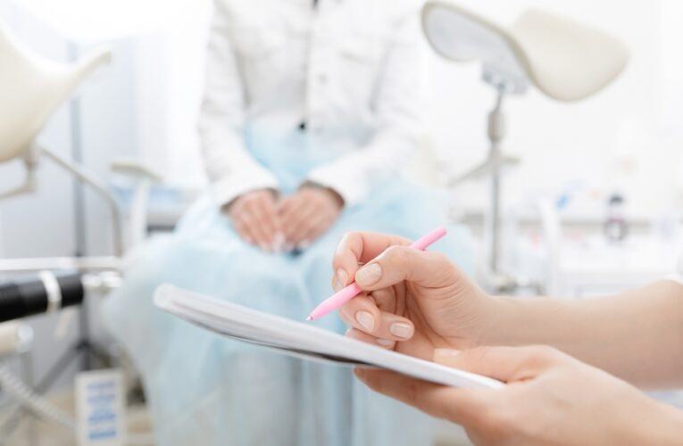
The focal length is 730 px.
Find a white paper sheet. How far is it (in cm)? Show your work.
Position in the image: (302, 337)
Edge pixels: (154, 297), (503, 385)
Size in pixels = sqrt((503 - 154)^2 + (385 - 297)^2) = 360 px
Real size: about 24.3 cm
Depth = focal length * real size / size in pixels = 730 * 24.3 / 360 = 49.3 cm
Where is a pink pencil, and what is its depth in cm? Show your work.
Position in the image: (356, 289)
Edge pixels: (306, 319), (444, 228)
Size in pixels = sqrt((444 - 306)^2 + (319 - 228)^2) = 165 px
Real size: about 13.2 cm
Depth = focal length * real size / size in pixels = 730 * 13.2 / 165 = 58.4 cm
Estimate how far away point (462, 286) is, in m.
0.639
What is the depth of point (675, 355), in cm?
71.3
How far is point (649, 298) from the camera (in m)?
0.732
